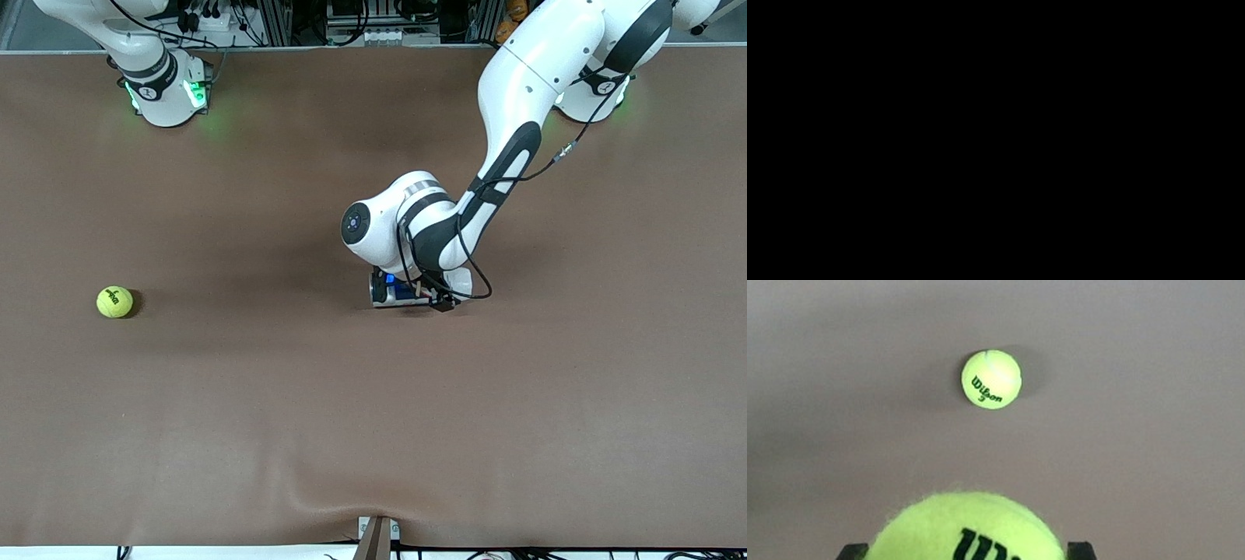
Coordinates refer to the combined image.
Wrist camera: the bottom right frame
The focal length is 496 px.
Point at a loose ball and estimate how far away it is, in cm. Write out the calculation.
Position in the image: (991, 380)
Edge pixels: (960, 380), (1022, 380)
Size in pixels = 1022 - 960 = 62 px
Physical size ≈ 6.9 cm
Distance = focal length × physical size / size in pixels = 496 × 6.9 / 62 = 55.2 cm
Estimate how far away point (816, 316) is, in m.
0.575
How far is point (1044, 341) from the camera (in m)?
0.594
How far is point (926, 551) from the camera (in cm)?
12.3
